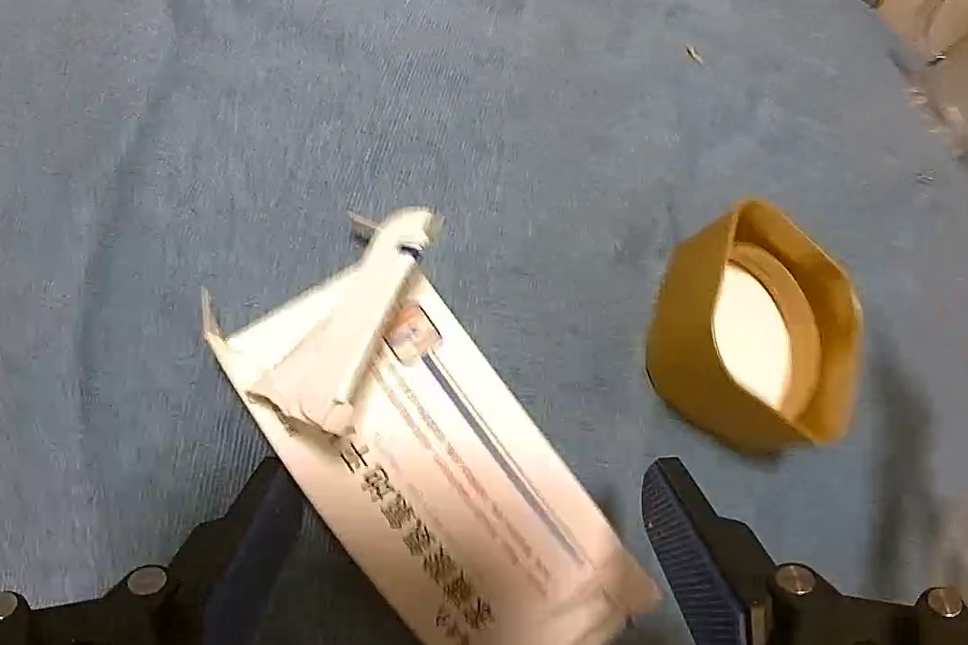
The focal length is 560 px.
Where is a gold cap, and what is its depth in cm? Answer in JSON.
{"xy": [760, 327], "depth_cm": 16.6}
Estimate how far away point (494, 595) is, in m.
0.118
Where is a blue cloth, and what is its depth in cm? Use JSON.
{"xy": [314, 95], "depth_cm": 15.6}
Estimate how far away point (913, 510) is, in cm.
18.3
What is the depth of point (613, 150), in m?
0.183
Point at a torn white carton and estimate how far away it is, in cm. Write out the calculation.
Pixel: (442, 477)
Opposite edges: (328, 527), (524, 410)
Apparent span = √((524 - 328)² + (527 - 410)²) = 228 px
Physical span ≈ 5.3 cm
Distance = focal length × physical span / apparent span = 560 × 5.3 / 228 = 13.0 cm
